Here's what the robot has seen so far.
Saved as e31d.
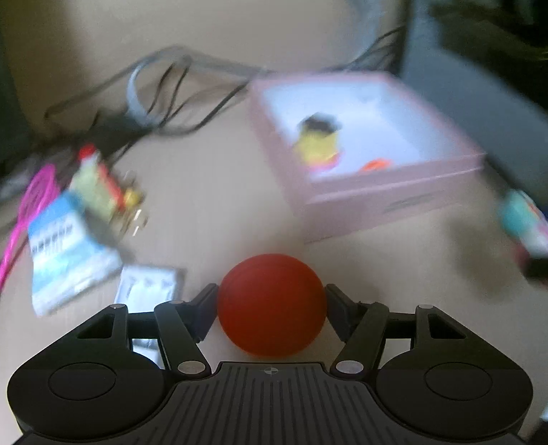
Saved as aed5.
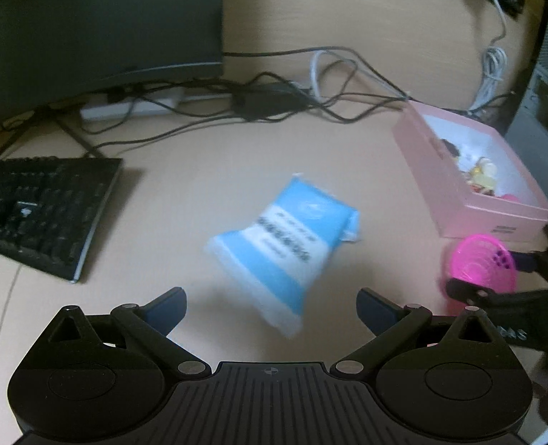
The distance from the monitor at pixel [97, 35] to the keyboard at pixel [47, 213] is 19 cm.
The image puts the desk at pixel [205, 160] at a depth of 27 cm.
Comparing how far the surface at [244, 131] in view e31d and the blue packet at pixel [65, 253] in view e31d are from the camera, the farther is the surface at [244, 131] in view e31d.
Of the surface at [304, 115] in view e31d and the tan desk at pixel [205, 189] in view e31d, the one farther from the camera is the surface at [304, 115] in view e31d.
